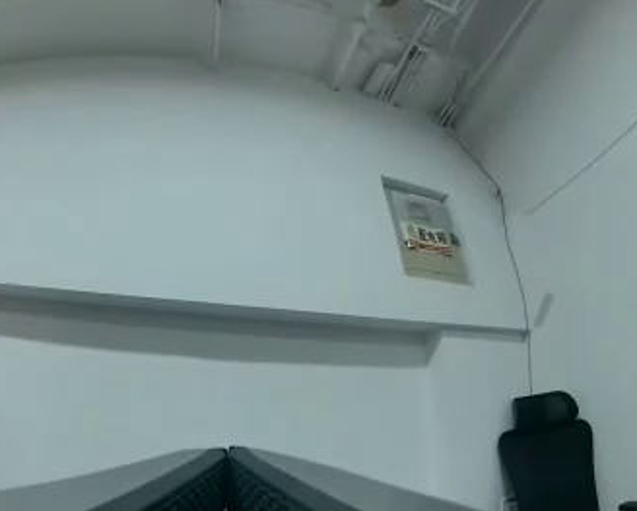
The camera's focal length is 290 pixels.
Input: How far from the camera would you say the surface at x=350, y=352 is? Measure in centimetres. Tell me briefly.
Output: Around 115.4 centimetres.
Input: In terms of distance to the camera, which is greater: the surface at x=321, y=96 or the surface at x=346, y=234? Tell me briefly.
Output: The surface at x=321, y=96.
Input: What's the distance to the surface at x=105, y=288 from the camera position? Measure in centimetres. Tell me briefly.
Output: Somewhere near 73.8 centimetres.
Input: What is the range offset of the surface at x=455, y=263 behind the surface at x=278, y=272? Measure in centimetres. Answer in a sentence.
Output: My estimate is 46.6 centimetres.
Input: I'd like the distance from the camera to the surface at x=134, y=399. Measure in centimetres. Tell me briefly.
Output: Maybe 74.4 centimetres.
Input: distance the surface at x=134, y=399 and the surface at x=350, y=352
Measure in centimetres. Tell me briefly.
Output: Estimated: 83.1 centimetres.
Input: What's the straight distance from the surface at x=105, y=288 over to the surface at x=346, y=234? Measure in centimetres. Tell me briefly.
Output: Roughly 92.4 centimetres.
